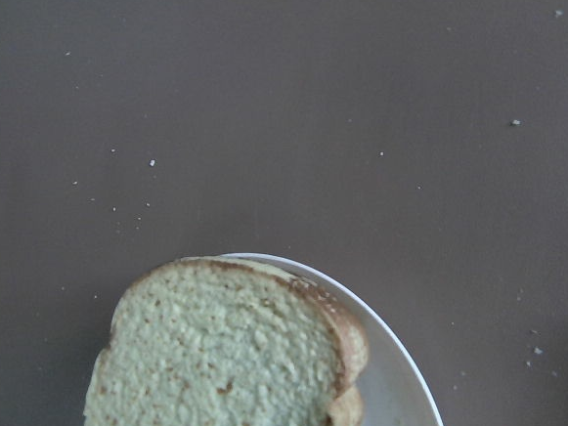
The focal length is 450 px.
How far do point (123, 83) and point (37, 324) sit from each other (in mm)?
191

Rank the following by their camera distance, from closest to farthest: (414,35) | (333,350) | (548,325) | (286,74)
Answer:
(333,350) → (548,325) → (414,35) → (286,74)

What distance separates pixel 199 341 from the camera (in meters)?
0.148

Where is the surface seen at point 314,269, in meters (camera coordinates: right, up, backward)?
(0.016, -0.031, -0.245)

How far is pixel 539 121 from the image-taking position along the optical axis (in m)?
0.209

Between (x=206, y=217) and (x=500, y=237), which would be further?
(x=206, y=217)

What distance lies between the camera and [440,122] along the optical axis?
9.02 inches

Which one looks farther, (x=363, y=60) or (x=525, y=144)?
(x=363, y=60)

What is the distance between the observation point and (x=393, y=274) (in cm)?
22.7

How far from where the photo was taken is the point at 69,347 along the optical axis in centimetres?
31.8

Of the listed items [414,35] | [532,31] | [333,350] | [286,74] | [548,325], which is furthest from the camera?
[286,74]

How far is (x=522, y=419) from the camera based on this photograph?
19.2 cm

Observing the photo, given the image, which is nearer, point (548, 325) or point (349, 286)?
point (548, 325)

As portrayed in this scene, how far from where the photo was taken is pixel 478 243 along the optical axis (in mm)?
212

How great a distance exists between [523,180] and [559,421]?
0.105 metres

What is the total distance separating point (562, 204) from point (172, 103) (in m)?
0.240

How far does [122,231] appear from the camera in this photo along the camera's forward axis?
0.313m

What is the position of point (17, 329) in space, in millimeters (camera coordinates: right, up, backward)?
(-205, -90, -346)

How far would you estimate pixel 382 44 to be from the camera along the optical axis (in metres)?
0.250

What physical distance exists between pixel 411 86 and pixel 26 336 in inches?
12.70

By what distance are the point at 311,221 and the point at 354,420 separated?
12.3 cm

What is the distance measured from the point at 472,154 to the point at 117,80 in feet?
0.843

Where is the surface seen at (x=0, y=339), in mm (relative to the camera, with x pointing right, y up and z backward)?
(-223, -100, -352)
